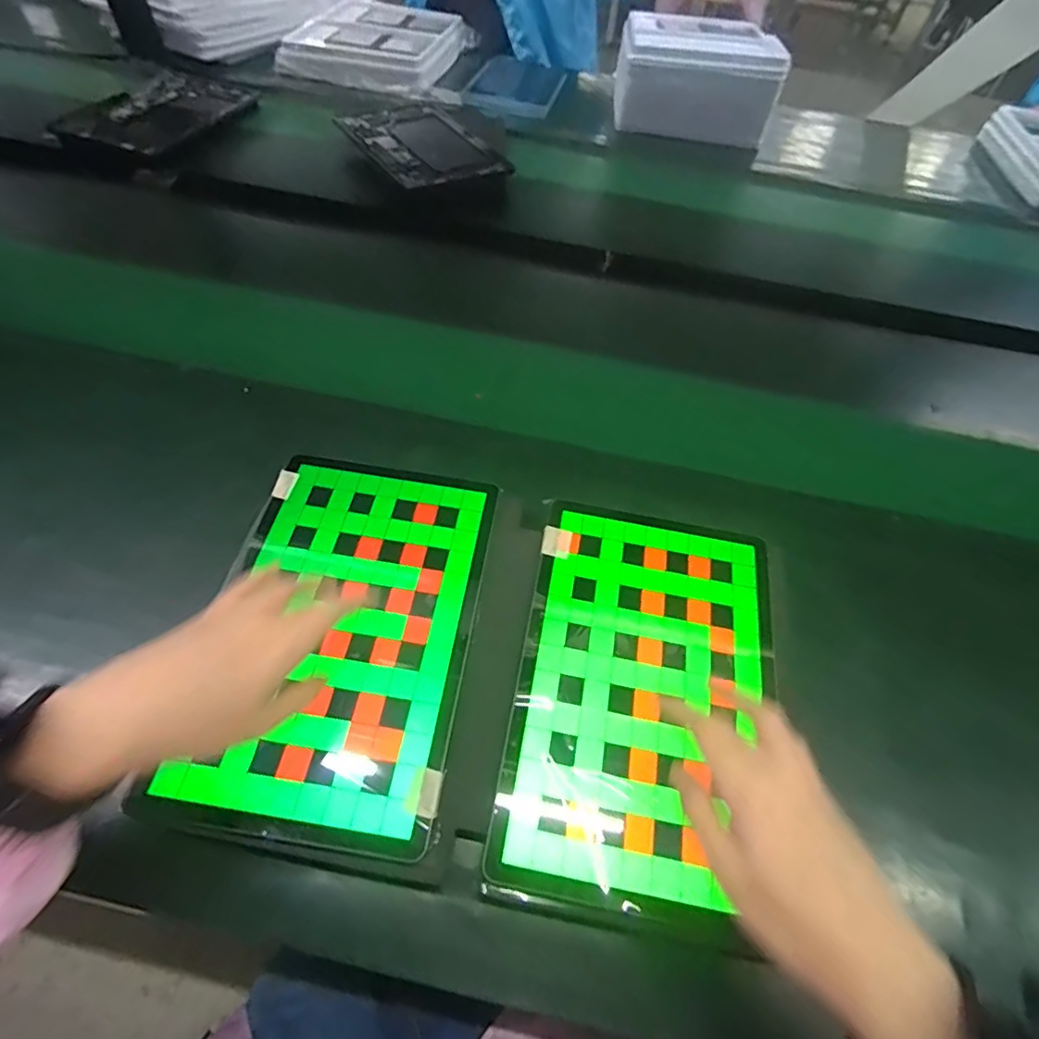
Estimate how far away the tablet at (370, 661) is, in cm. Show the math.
Edges: (353, 464), (283, 845)
Real span ≈ 25.6 cm
Span in pixels = √((353 − 283)² + (845 − 464)²) = 387 px
Focal length ≈ 560 px
Depth = focal length × real span ÷ span in pixels = 560 × 25.6 ÷ 387 = 37.0 cm
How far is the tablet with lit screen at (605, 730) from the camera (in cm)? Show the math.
Edges: (685, 527), (613, 927)
Real span ≈ 26.4 cm
Span in pixels = √((685 − 613)² + (927 − 527)²) = 406 px
Depth = focal length × real span ÷ span in pixels = 560 × 26.4 ÷ 406 = 36.4 cm
